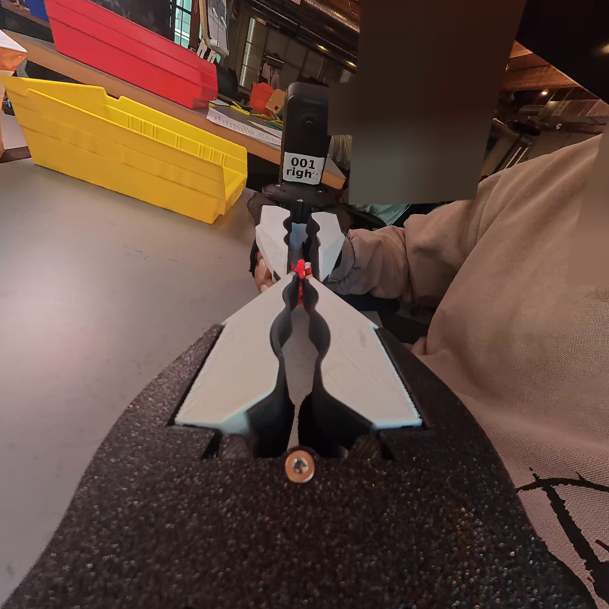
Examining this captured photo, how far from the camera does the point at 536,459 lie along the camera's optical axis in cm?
17.9

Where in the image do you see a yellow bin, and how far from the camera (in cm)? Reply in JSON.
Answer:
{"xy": [132, 158], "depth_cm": 37.6}

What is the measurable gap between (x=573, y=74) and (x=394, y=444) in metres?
5.24

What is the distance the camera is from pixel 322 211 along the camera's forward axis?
243 millimetres

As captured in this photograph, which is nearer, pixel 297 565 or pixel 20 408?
pixel 297 565

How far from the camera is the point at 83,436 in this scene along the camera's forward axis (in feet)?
0.54

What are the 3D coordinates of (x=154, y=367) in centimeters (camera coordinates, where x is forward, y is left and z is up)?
(21.5, 12.6, -5.3)

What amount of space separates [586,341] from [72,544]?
0.926 ft

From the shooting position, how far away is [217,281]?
0.34 metres

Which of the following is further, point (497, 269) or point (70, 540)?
point (497, 269)

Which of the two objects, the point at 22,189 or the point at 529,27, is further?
the point at 529,27

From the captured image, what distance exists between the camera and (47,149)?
37.2 cm

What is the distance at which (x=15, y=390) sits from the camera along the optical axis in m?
0.17

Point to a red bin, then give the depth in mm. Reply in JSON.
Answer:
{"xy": [132, 56], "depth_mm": 535}

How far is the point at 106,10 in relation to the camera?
1.605 ft

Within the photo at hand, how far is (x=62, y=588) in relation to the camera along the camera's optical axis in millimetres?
39

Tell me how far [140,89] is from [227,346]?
0.75 meters

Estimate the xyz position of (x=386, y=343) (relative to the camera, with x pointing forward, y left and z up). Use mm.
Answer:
(89, -29, -13)

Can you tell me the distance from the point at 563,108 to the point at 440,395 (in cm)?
691.9
